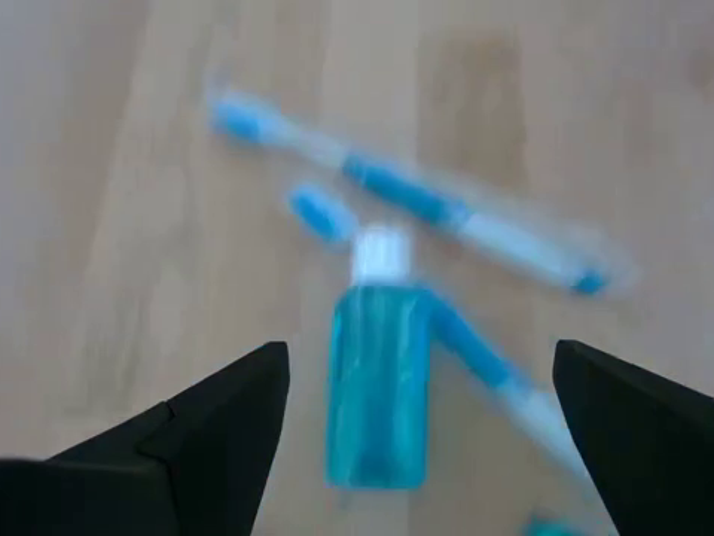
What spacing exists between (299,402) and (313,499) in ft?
0.113

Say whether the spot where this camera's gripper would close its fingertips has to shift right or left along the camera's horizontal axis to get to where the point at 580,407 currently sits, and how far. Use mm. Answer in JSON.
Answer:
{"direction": "right", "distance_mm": 30}

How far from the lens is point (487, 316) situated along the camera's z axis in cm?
18.7

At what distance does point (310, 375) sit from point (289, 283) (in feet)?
0.125

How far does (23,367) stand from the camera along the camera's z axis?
7.65 inches

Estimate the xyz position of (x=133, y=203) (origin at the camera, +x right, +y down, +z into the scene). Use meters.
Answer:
(-0.097, -0.028, 0.213)

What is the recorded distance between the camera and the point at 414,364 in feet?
0.555

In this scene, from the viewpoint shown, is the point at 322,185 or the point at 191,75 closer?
the point at 322,185

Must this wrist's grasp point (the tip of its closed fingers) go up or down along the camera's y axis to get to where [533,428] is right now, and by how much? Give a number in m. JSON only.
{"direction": "down", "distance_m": 0.038}

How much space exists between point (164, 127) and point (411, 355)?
153mm

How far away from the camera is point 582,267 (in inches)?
7.42

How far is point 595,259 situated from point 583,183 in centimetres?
3.4

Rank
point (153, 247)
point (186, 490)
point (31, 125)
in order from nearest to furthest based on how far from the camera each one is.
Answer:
1. point (186, 490)
2. point (153, 247)
3. point (31, 125)

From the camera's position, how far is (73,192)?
216 mm

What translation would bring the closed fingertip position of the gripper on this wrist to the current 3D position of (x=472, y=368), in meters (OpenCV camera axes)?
(0.030, 0.018, 0.073)

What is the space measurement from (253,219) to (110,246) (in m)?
0.062

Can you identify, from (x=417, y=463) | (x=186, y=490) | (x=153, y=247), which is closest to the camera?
(x=186, y=490)

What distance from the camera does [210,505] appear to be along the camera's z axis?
70 millimetres

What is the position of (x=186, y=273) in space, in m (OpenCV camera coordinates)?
(-0.070, 0.002, 0.201)

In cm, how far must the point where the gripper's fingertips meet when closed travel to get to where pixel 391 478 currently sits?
7.2

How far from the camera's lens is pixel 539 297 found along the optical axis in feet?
0.614

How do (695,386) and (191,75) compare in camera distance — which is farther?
(191,75)

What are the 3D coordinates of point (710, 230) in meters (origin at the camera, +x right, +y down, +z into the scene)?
(0.145, -0.016, 0.191)

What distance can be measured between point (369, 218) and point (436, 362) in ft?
0.213

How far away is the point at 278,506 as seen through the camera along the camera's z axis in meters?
0.172

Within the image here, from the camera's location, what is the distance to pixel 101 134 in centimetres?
22.4

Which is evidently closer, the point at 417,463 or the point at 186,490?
the point at 186,490
